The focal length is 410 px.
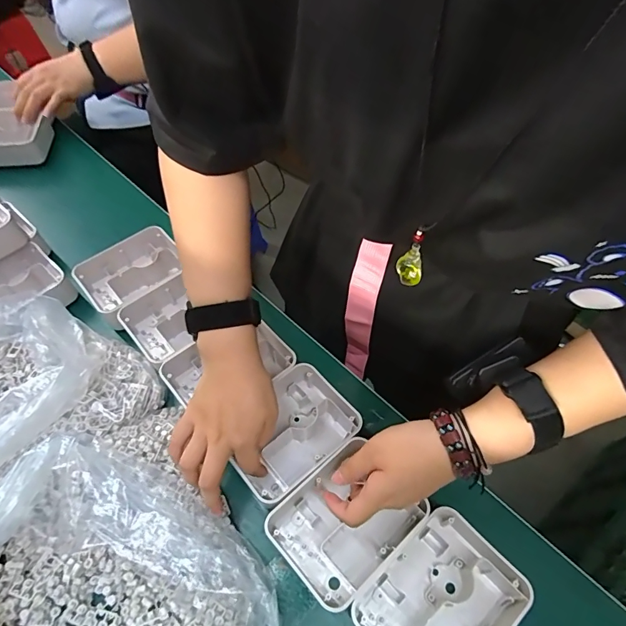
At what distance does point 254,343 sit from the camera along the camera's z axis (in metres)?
0.36

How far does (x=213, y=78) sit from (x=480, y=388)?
0.977ft

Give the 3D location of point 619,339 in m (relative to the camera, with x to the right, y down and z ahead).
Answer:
(0.208, 0.020, 0.281)

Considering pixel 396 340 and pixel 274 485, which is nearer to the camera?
pixel 274 485

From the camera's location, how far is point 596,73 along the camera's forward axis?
6.44 inches

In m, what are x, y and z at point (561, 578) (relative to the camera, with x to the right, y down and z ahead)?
(0.228, 0.244, 0.355)

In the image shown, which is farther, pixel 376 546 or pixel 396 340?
pixel 396 340

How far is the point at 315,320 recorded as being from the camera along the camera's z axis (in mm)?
536

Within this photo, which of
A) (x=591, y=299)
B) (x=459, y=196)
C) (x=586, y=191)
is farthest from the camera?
(x=591, y=299)

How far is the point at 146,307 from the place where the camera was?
20.07 inches

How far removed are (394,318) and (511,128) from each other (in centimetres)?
24.5

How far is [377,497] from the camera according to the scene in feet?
1.00

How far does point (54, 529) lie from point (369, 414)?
325mm

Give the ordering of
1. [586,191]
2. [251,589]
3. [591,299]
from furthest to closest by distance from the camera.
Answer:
[251,589] → [591,299] → [586,191]

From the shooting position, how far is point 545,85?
176 mm

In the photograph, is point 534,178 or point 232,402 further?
point 232,402

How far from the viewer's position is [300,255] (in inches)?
20.36

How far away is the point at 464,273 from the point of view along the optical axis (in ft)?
0.94

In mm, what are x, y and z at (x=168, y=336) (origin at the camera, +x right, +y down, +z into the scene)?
(-175, 31, 500)

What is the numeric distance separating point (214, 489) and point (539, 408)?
0.26m

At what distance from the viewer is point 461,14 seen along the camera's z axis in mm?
179

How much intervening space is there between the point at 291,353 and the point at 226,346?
0.12 meters

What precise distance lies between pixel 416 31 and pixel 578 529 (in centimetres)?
89.9
